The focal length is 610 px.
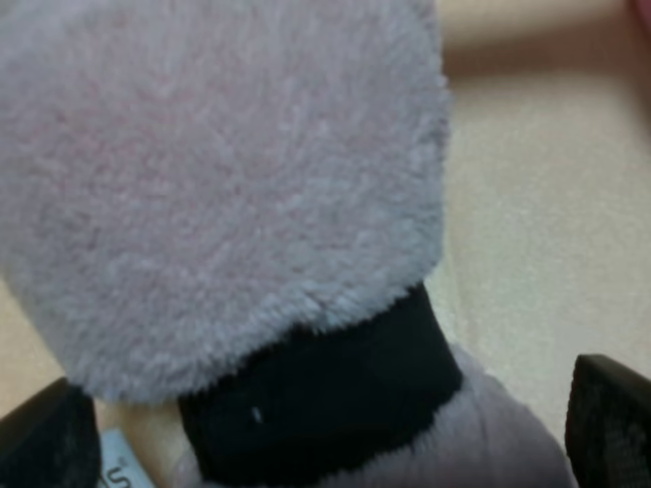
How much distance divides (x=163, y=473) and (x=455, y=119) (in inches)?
4.41

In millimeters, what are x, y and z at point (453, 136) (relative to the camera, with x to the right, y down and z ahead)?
(32, -28, 154)

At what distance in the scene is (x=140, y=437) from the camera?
5.86 inches

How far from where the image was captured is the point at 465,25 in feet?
0.498

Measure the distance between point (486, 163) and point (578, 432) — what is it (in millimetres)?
70

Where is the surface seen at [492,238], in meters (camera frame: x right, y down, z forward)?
(0.043, -0.003, 0.157)

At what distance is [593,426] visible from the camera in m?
0.105

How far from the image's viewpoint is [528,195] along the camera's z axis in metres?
0.157

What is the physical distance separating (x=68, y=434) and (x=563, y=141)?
0.426ft

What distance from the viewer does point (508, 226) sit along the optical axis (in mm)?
157

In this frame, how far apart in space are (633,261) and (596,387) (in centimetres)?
7.1

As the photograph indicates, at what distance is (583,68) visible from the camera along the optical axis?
0.156m

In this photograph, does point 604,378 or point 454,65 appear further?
point 454,65

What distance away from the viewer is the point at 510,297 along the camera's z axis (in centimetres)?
15.9

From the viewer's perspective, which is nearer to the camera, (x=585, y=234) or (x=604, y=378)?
(x=604, y=378)

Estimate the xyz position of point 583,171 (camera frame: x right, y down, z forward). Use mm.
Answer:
(66, -20, 158)

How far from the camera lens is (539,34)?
0.154 meters

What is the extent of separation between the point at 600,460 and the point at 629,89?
0.099 metres

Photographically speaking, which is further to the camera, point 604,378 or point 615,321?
point 615,321

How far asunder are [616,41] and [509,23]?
29 millimetres

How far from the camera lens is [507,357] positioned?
16.0 centimetres
